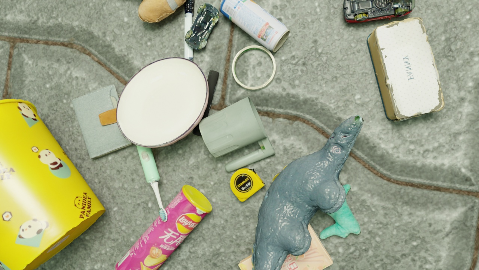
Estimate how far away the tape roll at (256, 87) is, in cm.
66.7
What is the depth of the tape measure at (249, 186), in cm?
65.9
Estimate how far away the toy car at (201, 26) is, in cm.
67.2
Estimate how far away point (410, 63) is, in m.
0.575
